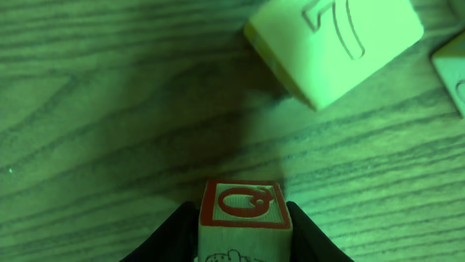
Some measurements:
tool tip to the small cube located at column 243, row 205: 2 centimetres
